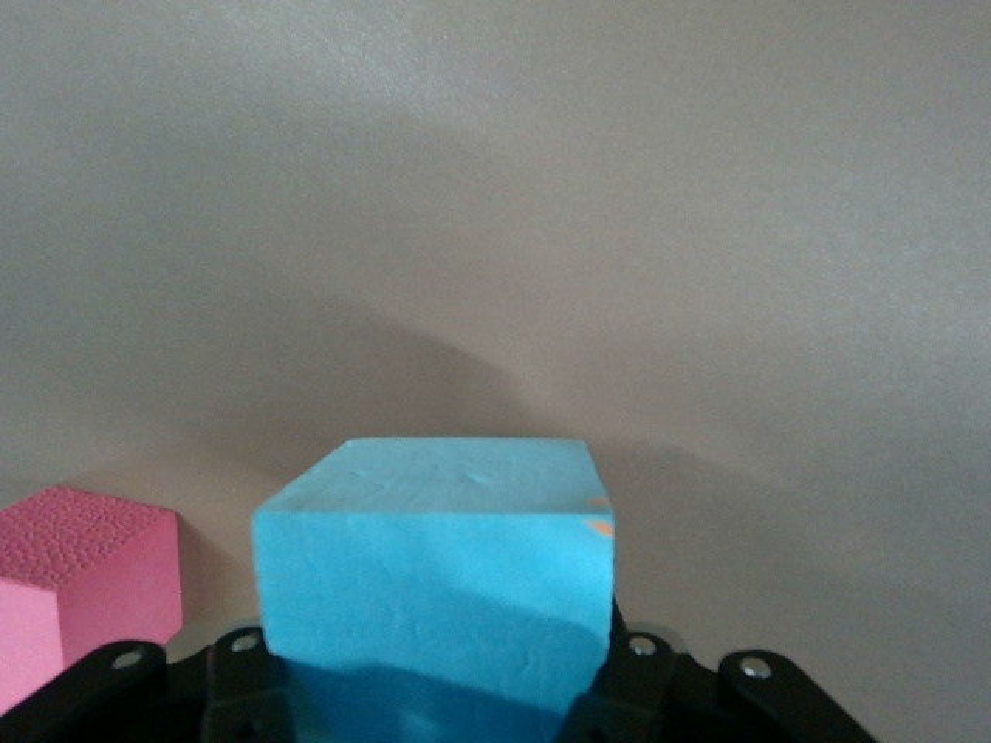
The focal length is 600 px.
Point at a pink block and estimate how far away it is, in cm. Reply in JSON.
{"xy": [87, 558], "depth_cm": 21.8}
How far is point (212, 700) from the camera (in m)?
0.093
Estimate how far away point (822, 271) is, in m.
0.183
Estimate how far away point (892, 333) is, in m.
0.184
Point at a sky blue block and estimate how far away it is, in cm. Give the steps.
Position in the image: (435, 571)
Endpoints: (259, 590), (612, 590)
Apparent size = 612 - 259 = 353 px
Physical size ≈ 5.7 cm
Depth = focal length · physical size / apparent size = 600 · 5.7 / 353 = 9.7 cm
